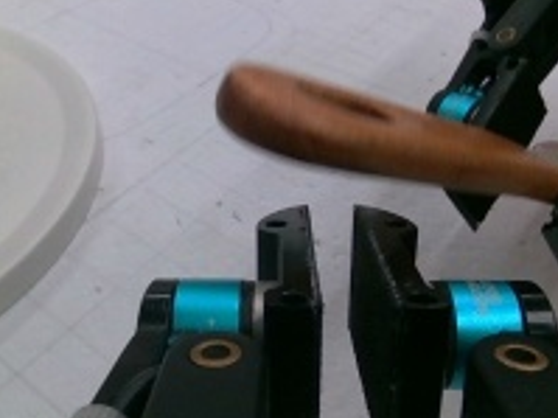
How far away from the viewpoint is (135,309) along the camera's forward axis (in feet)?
0.613

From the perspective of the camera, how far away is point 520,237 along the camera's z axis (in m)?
0.219

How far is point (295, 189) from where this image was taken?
23.1 centimetres

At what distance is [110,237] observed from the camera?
0.683ft

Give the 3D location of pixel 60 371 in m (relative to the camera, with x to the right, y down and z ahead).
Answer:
(-0.062, 0.046, 0.170)

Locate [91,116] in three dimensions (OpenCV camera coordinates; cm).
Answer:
(-7.4, -3.6, 24.0)

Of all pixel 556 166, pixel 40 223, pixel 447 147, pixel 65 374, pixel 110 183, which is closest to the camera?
pixel 447 147

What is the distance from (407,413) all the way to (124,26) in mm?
277

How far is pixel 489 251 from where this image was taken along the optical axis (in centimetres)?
21.4

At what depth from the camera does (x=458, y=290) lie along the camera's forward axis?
84mm

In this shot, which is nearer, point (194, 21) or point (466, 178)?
point (466, 178)

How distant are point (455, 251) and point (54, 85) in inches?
6.84

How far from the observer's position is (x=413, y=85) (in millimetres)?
288

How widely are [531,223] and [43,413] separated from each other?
0.177 m

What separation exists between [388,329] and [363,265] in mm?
21

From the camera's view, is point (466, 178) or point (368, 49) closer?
point (466, 178)

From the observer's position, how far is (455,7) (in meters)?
0.349

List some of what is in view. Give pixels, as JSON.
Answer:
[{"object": "spatula", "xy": [351, 133]}]
